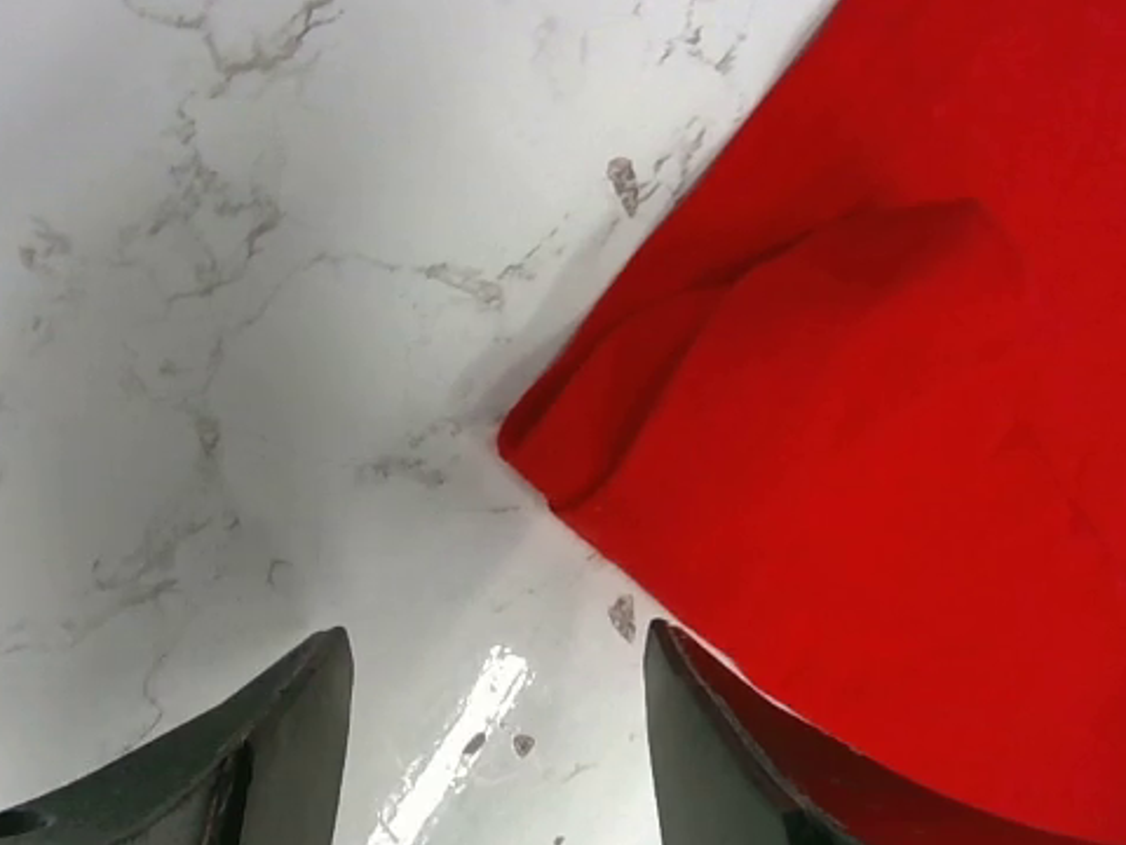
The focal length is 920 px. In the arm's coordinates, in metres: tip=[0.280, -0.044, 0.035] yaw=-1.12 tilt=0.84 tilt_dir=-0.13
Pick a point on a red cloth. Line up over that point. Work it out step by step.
Red cloth: at (779, 430)
Spot straight below the gripper: (429, 619)
Offset right in the image: about 0.074 m
Offset up in the image: about 0.032 m
Image right, in the arm's axes = (cos(yaw), sin(yaw)) = (cos(-1.12), sin(-1.12)) = (0.436, -0.900)
Image up, in the arm's axes = (-sin(yaw), cos(yaw)) = (0.900, 0.436)
Move = offset right * image right + offset up * image up = 0.074 * (0.436, -0.900) + 0.032 * (0.900, 0.436) = (0.061, -0.053) m
Target = tip + move = (0.280, -0.044) + (0.061, -0.053) = (0.341, -0.097) m
Length of the move = sqrt(0.061^2 + (-0.053)^2) = 0.081 m
Lined up before moving (within 0.02 m)? 0.081 >= 0.02, so no
